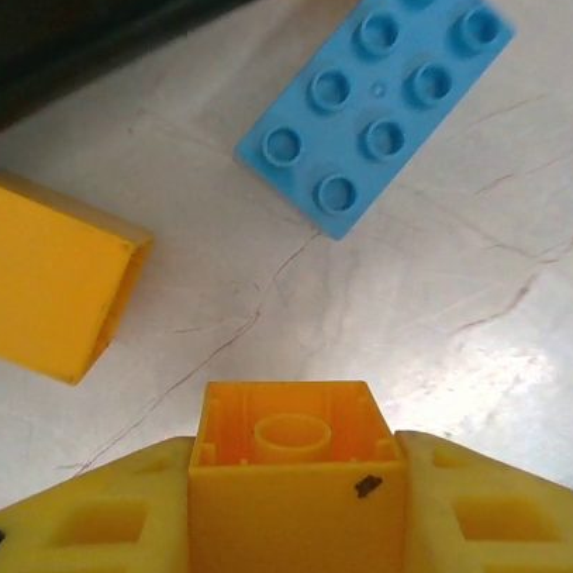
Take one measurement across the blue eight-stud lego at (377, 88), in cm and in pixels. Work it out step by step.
Real span ≈ 3.1 cm
Endpoints: (325, 44), (431, 134)
Span in pixels = √((431 - 325)² + (134 - 44)²) = 139 px
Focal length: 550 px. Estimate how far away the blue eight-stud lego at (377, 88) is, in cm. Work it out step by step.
Depth = focal length · real span / span in pixels = 550 · 3.1 / 139 = 12.3 cm
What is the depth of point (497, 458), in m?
0.157
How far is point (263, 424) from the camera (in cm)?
9.5
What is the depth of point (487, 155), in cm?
14.8
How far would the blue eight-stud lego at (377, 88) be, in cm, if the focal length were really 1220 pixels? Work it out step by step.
Depth = focal length · real span / span in pixels = 1220 · 3.1 / 139 = 27.2 cm
